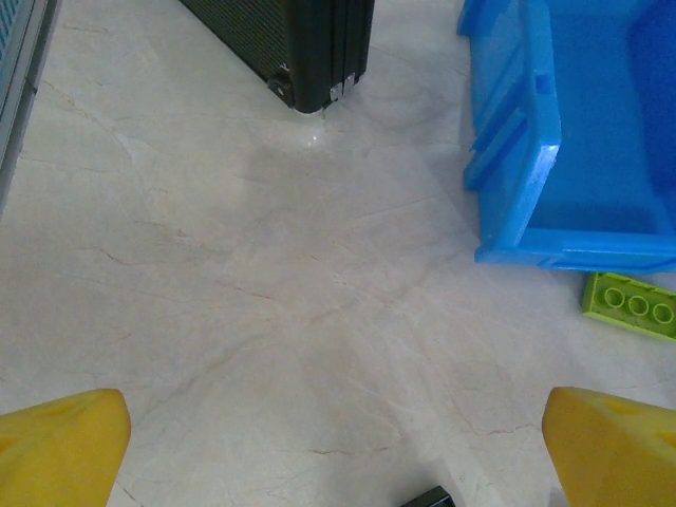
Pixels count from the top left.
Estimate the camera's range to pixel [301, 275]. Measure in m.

Roughly 0.282 m from the viewpoint.

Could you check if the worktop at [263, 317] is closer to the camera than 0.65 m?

Yes

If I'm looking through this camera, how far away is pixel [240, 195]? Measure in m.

Close to 0.296 m.

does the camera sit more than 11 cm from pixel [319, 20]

Yes

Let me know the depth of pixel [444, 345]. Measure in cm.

It's 27.1 cm away.

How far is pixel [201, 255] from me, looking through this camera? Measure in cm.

Approximately 28.4 cm.

